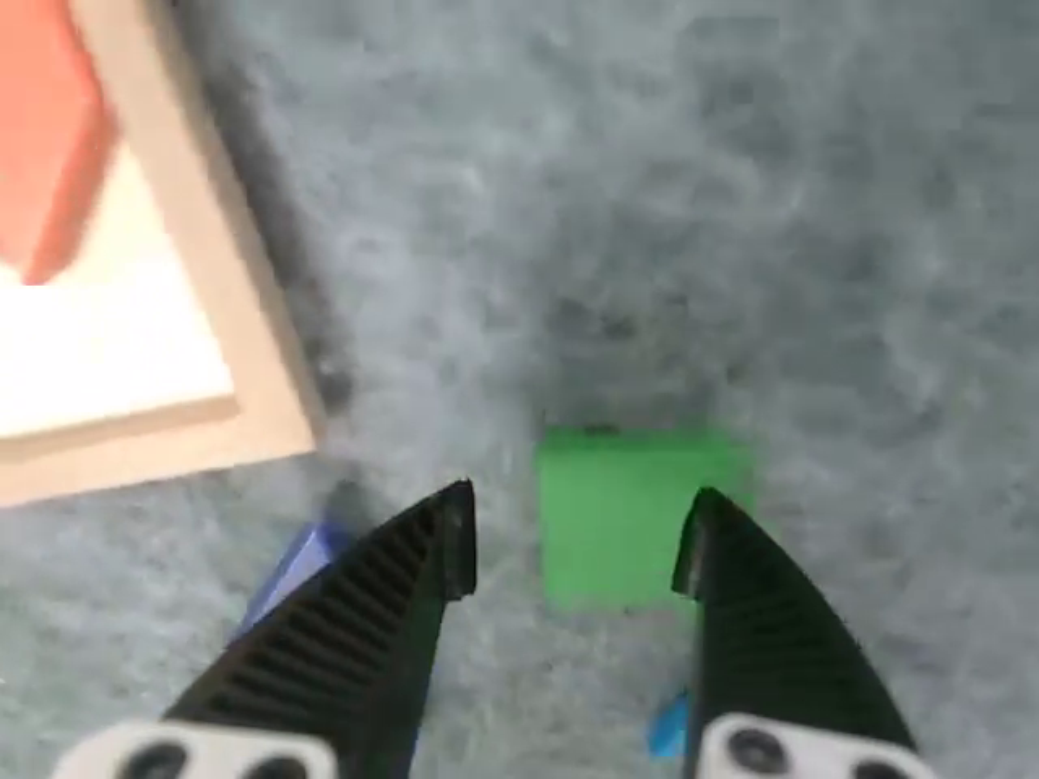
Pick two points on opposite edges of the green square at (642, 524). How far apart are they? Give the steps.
Real span ≈ 3.3 cm
Endpoints: (642, 432), (642, 606)
Span in pixels = 606 - 432 = 174 px
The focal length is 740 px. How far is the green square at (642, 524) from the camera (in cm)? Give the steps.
Depth = focal length · real span / span in pixels = 740 · 3.3 / 174 = 14.0 cm
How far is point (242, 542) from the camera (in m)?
0.149
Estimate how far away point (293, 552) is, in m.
0.143
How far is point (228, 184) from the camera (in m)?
0.113
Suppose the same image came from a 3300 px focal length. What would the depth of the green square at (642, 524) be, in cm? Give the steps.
Depth = focal length · real span / span in pixels = 3300 · 3.3 / 174 = 62.6 cm
